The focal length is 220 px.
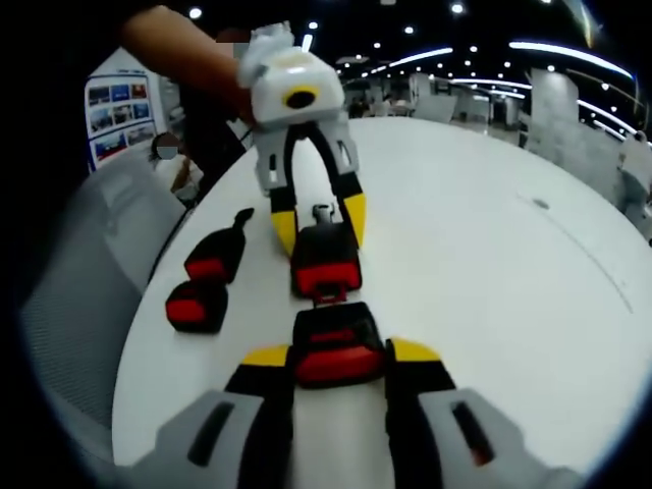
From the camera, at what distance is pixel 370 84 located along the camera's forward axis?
4.500 meters

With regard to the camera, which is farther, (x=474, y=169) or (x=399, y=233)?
(x=474, y=169)

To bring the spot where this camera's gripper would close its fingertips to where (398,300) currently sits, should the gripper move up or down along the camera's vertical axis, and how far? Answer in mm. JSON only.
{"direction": "up", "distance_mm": 25}

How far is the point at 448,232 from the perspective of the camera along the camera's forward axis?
207 millimetres

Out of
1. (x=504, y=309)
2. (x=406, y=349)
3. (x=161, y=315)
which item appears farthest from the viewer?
(x=161, y=315)

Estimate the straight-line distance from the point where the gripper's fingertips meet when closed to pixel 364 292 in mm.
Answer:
51

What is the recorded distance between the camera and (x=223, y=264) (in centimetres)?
17.3

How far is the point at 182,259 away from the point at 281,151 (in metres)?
0.190

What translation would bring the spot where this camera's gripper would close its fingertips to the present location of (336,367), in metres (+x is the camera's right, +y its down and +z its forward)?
(-0.002, -0.005, -0.031)

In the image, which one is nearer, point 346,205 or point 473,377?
point 473,377

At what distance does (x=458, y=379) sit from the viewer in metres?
0.096

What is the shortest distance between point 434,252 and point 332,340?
0.442ft

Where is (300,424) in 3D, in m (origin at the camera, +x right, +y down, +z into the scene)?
(-0.018, 0.097, 0.090)

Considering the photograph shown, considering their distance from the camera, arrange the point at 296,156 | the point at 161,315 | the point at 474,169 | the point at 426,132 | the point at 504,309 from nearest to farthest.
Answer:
the point at 504,309
the point at 161,315
the point at 474,169
the point at 296,156
the point at 426,132

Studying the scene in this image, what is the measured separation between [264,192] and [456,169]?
14.84 inches

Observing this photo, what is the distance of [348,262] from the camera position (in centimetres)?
14.8

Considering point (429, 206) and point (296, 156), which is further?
point (296, 156)

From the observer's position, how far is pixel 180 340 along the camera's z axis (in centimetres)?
13.7

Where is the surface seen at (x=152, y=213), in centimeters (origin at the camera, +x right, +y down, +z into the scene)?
(-30.4, -6.3, 26.4)

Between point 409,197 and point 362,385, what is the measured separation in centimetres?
24.6

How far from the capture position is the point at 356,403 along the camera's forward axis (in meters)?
0.098

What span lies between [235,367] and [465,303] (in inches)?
6.79

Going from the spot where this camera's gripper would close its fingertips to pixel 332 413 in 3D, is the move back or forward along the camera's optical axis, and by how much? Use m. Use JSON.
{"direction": "back", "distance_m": 0.030}

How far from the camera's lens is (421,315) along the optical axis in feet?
0.455

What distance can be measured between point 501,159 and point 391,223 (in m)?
0.524

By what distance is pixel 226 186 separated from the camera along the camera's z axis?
1.428 feet

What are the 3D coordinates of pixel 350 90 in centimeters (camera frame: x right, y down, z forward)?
(48.9, -437.5, 467.8)
